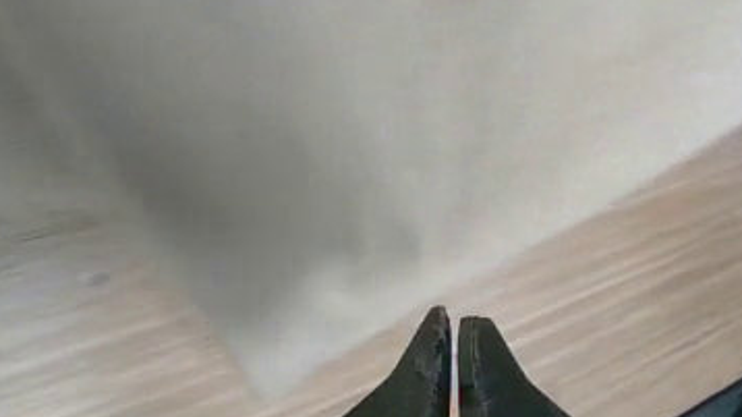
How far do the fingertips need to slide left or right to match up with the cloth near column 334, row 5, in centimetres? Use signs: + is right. -2.0
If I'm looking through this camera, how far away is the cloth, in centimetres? 13.8
